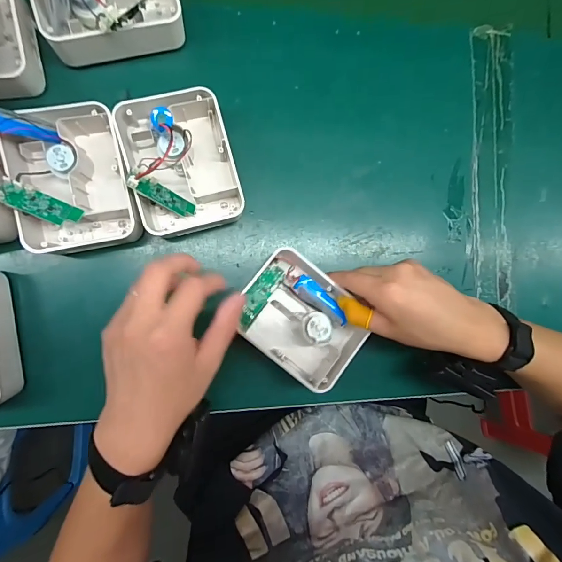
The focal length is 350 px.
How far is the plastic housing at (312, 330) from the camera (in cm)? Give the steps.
Endpoints: (251, 278), (352, 359)
True span ~ 13.5 cm
Span in pixels = sqrt((352 - 251)**2 + (359 - 278)**2) = 129 px
Distance from the camera = focal length * true span / span in pixels = 350 * 13.5 / 129 = 36.6 cm
